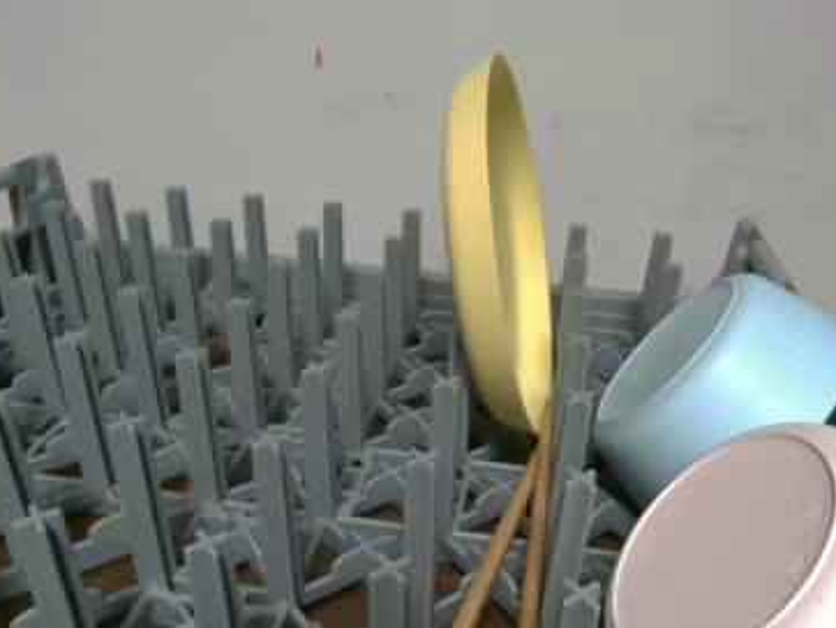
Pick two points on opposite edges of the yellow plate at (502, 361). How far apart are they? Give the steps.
Physical span ≈ 15.8 cm
Edges: (476, 65), (516, 425)
Span in the image = √((516 − 476)² + (425 − 65)²) = 362 px
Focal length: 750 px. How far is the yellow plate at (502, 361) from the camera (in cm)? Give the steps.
Depth = focal length × physical span / span in the image = 750 × 15.8 / 362 = 32.7 cm
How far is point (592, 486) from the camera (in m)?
0.244
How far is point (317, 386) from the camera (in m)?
0.311
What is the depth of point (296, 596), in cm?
29.5
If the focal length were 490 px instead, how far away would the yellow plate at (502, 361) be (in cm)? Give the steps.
Depth = focal length × physical span / span in the image = 490 × 15.8 / 362 = 21.4 cm
